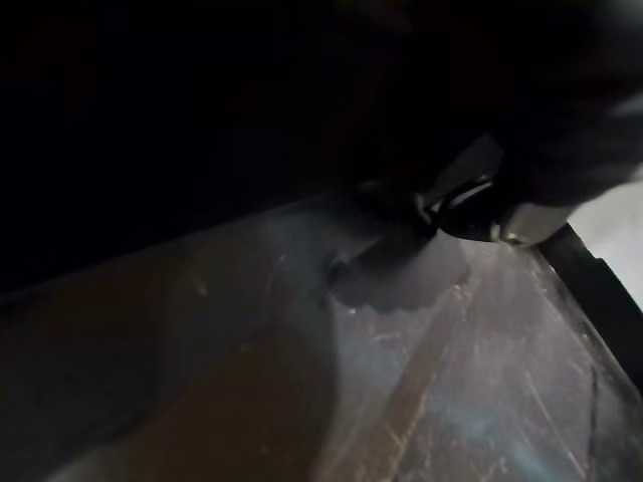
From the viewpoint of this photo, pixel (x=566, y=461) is 9.2cm away.
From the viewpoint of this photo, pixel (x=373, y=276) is 7.5cm away.
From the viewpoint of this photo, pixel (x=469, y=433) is 7.3cm away.
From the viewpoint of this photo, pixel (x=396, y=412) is 6.3cm away.
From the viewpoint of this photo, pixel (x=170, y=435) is 4.0cm away.
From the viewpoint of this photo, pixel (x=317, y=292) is 6.4cm away.
